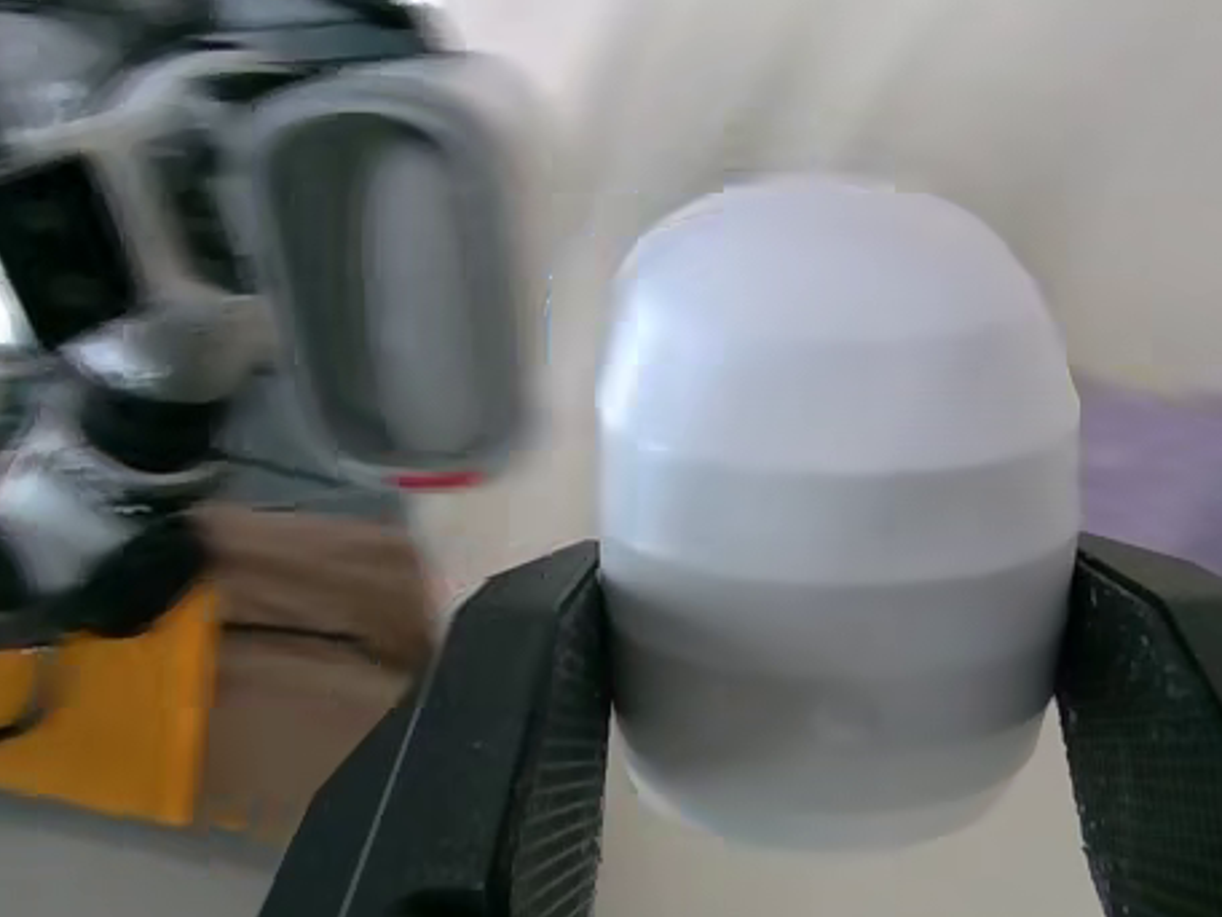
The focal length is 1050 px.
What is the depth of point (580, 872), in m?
0.076
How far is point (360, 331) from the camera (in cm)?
15.7
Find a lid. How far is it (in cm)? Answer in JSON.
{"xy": [832, 548], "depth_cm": 8.0}
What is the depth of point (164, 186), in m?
0.248
